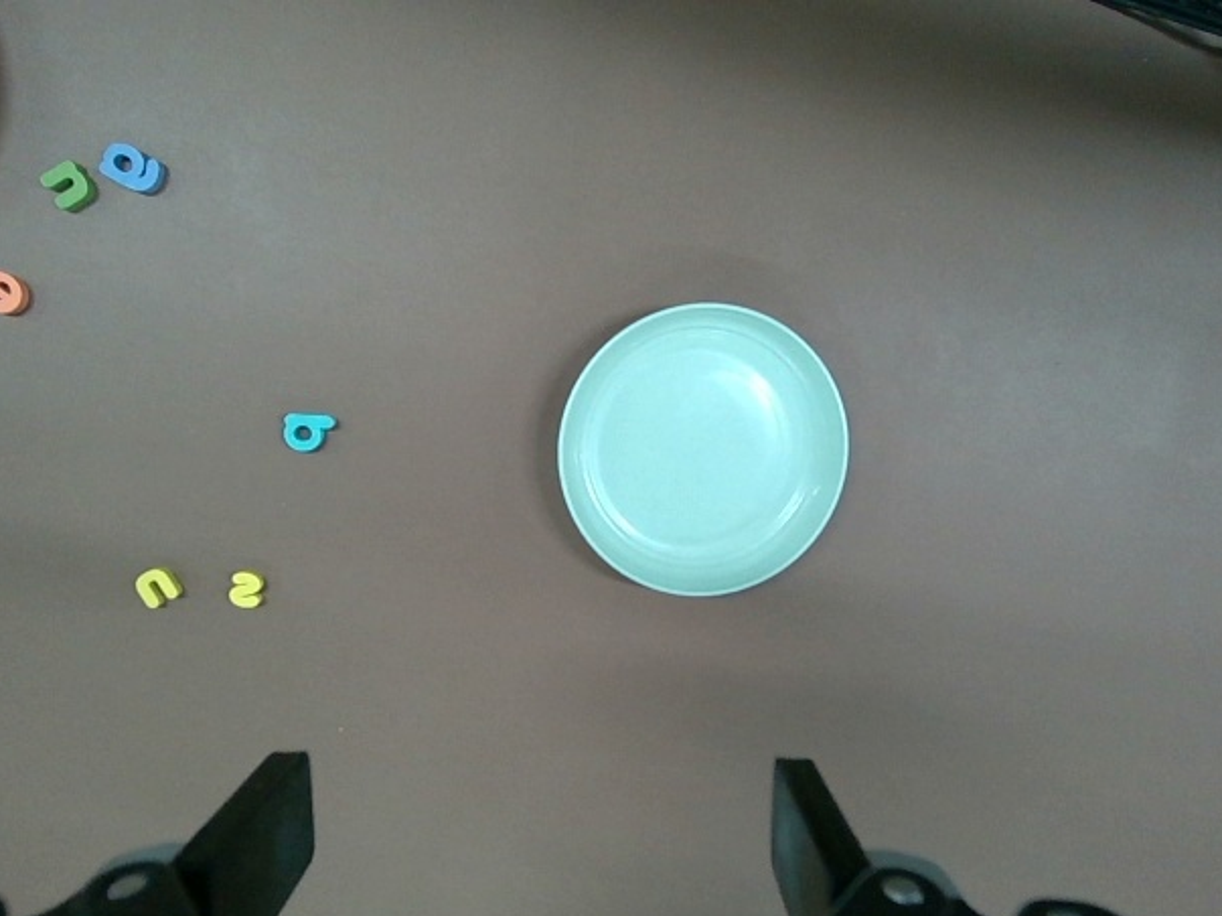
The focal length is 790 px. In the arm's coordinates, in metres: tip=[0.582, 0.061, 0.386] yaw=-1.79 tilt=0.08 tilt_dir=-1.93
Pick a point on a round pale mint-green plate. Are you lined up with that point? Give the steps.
Round pale mint-green plate: pixel (706, 424)
Spot straight below the gripper: (536, 505)
Gap right in the picture ≈ 0.118 m
Gap up in the picture ≈ 0.055 m
Picture right, in the arm's axes = (cos(yaw), sin(yaw)) = (cos(-1.79), sin(-1.79)) = (-0.217, -0.976)
Picture up, in the arm's axes = (-sin(yaw), cos(yaw)) = (0.976, -0.217)
Move = gap right × picture right + gap up × picture up = 0.118 × (-0.217, -0.976) + 0.055 × (0.976, -0.217) = (0.028, -0.127) m
Goal = tip + move = (0.582, 0.061) + (0.028, -0.127) = (0.610, -0.066) m
Distance to move = √(0.028² + (-0.127)²) = 0.130 m
Lined up (within 0.02 m)? 0.130 ≥ 0.02, so no
